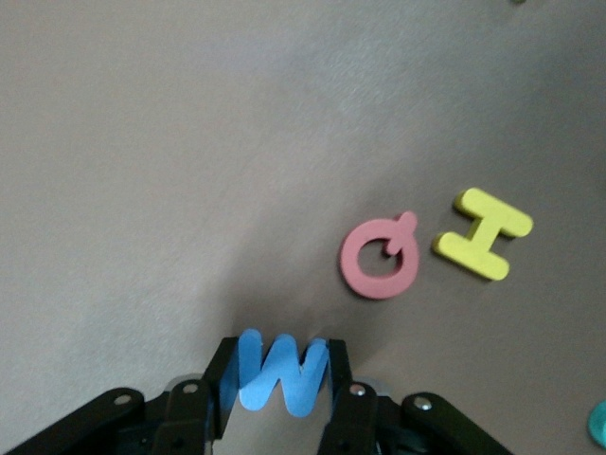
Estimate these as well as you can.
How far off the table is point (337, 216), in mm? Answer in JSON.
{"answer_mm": 0}
